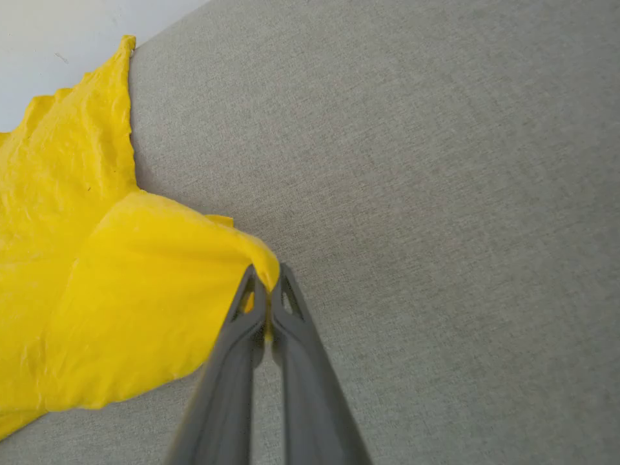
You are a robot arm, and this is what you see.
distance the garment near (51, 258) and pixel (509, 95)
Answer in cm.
30.2 centimetres
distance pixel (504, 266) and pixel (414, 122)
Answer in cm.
9.1 centimetres
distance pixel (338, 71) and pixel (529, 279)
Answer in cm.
16.7 centimetres
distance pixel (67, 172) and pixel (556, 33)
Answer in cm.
35.1 centimetres
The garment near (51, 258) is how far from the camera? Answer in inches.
7.8 inches
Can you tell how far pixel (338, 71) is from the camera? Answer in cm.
22.1 centimetres
